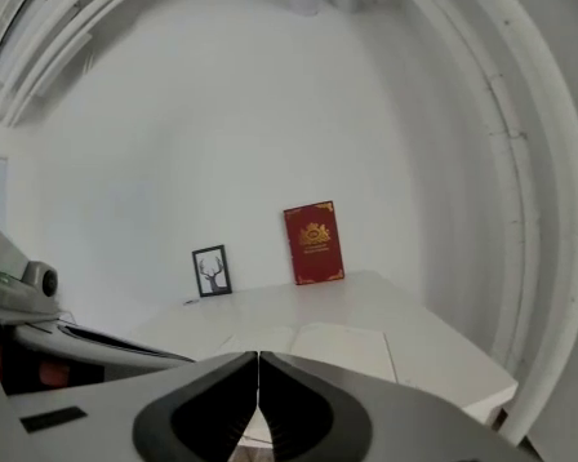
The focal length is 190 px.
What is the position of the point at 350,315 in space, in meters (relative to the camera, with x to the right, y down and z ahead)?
(0.129, 0.168, 0.369)

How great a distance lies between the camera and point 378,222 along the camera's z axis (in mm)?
690

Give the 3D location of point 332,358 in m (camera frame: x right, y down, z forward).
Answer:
(0.065, 0.174, 0.236)

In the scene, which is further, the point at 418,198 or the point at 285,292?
the point at 418,198

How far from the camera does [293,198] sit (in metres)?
0.721

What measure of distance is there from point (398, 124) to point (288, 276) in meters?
0.719

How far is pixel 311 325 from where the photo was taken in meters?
0.353

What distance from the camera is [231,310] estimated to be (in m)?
0.525

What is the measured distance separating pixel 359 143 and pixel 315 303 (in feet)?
1.919

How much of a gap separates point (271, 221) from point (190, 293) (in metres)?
0.481

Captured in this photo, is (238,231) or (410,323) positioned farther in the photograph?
(238,231)

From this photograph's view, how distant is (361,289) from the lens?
50.7 centimetres

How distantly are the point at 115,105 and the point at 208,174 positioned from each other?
0.867 metres

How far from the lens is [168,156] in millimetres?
765

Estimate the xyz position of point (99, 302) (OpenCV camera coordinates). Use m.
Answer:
(-1.174, 0.416, 0.825)

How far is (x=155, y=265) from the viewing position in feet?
2.542

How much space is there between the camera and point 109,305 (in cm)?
81.5

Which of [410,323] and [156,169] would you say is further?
[156,169]

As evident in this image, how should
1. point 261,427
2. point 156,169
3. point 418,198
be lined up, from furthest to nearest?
point 156,169
point 418,198
point 261,427

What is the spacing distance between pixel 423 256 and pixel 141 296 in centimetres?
128.9

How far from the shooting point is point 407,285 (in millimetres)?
676

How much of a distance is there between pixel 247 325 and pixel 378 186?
0.633 meters

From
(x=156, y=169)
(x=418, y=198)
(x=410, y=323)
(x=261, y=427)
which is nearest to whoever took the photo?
(x=261, y=427)
